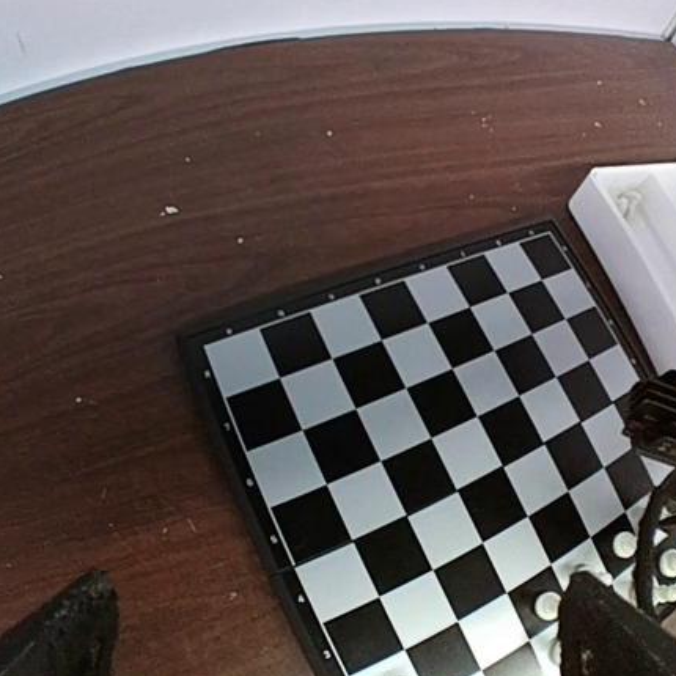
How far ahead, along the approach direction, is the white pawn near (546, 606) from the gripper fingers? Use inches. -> roughly 4.0 in
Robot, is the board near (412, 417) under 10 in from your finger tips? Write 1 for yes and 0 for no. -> 1
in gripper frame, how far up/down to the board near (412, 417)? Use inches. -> down 2.9 in
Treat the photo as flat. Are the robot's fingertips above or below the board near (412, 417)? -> below
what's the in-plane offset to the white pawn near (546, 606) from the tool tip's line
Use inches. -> right 4.4 in, down 5.9 in
